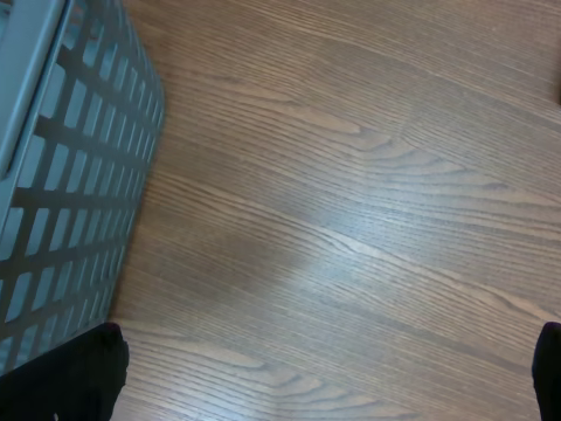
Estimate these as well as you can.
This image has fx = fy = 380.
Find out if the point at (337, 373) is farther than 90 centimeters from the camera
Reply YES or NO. NO
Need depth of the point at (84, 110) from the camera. About 23.1 centimeters from the camera.
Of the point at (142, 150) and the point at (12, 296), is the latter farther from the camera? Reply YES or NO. NO
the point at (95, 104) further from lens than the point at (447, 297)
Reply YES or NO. NO
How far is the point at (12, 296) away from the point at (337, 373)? I'd say 32.5 centimeters.
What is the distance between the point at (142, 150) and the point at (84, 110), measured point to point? It's about 12.3 centimeters.
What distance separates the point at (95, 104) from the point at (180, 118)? Straight line: 19.3 centimeters.
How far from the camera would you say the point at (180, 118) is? It's about 43.2 centimeters away.
